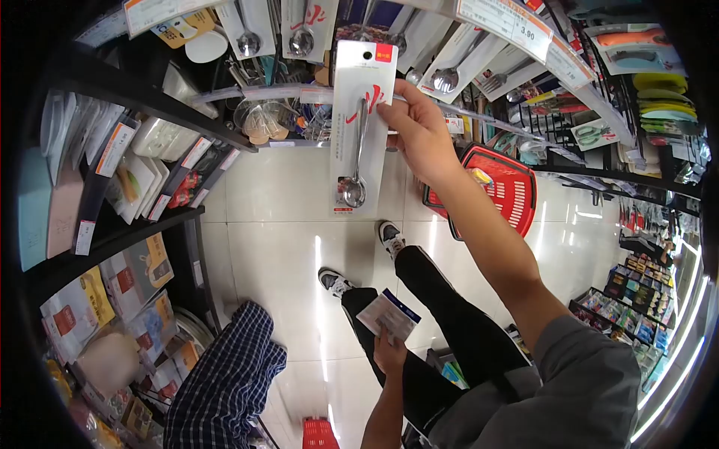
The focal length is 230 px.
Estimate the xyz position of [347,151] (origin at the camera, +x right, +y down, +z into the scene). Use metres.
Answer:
(-0.024, -0.086, 0.261)

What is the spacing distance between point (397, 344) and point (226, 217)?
31.86 inches

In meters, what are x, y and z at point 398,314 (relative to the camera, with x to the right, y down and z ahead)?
(0.095, 0.278, 0.671)

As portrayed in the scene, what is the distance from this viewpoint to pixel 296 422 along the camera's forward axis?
3.731 feet

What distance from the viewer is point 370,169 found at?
27.5cm

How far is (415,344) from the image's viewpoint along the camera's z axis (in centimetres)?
117.0

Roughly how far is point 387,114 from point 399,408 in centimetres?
55.6

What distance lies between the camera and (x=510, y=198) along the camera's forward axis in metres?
0.90

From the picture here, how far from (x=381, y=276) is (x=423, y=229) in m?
0.29

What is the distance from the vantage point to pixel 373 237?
1025mm

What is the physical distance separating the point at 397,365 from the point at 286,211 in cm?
69.9

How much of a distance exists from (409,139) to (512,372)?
51.0 centimetres

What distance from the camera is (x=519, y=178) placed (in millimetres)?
815

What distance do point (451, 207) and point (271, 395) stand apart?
4.932 feet

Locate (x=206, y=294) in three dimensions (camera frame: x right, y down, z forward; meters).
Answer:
(-0.684, 0.297, 0.770)

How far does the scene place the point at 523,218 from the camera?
83.4 centimetres

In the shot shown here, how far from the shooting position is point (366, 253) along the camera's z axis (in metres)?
1.05

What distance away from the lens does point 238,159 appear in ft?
2.65
